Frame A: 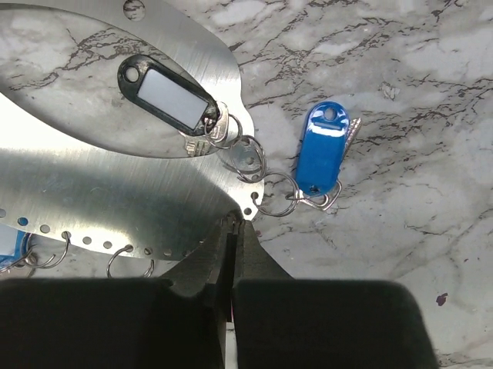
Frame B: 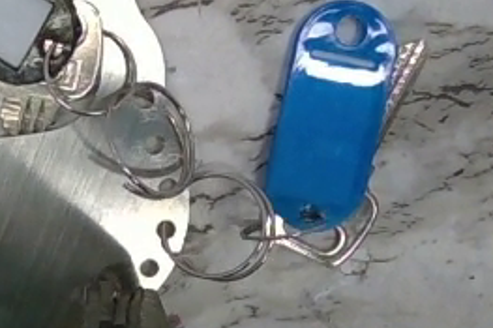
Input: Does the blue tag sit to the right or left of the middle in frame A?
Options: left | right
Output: right
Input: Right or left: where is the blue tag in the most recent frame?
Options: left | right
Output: right
